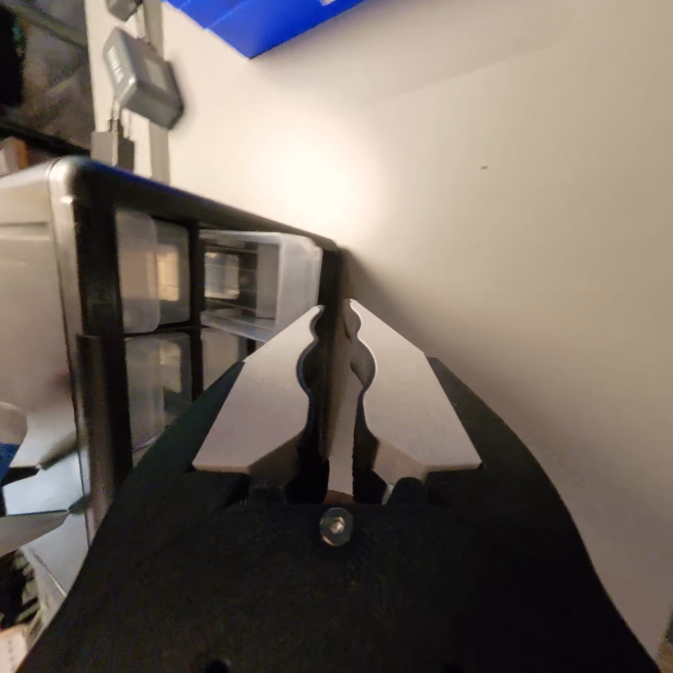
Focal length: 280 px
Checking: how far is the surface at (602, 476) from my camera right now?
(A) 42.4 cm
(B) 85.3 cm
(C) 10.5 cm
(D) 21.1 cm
D
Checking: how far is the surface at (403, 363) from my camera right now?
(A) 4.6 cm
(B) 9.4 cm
B
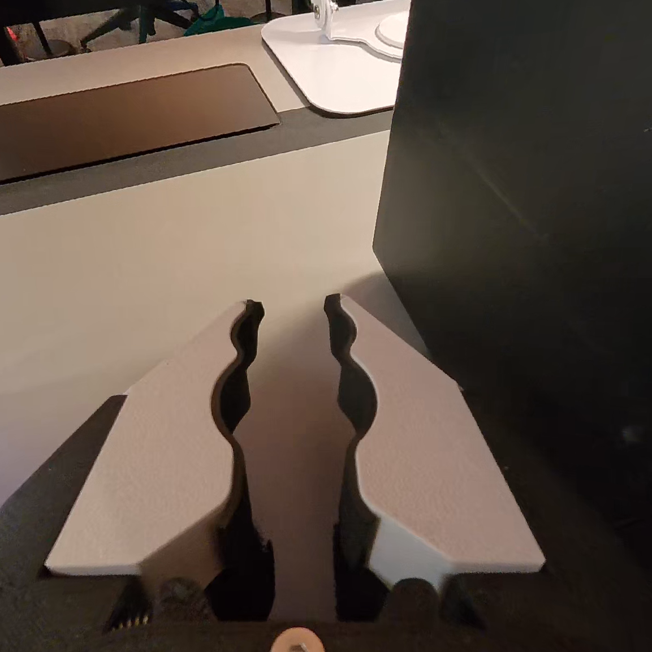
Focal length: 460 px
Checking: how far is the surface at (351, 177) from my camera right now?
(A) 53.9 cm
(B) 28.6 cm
B
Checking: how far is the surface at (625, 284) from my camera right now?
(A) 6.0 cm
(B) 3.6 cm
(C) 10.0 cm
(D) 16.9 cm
C
